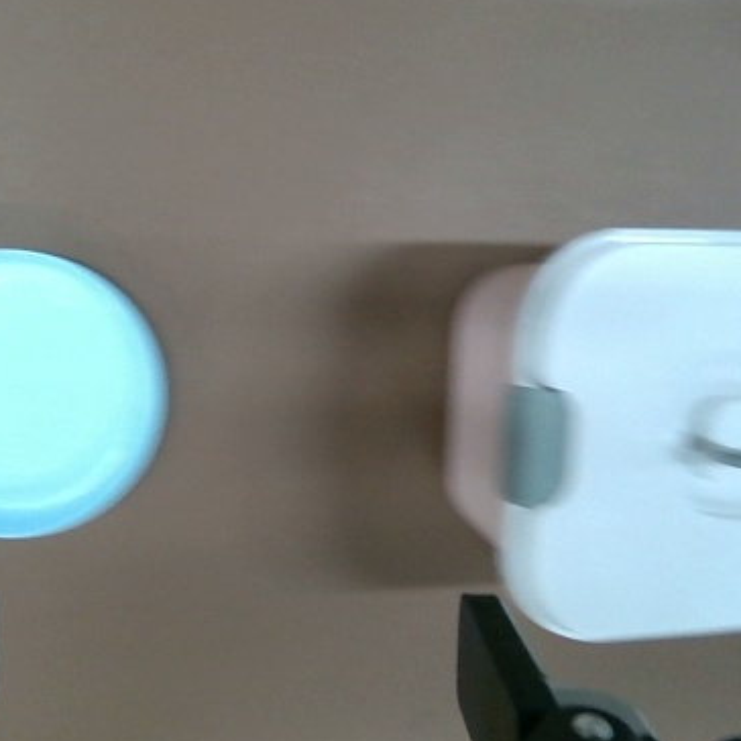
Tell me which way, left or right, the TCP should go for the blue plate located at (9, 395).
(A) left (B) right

A

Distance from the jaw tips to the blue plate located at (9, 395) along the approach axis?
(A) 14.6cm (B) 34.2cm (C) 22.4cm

B

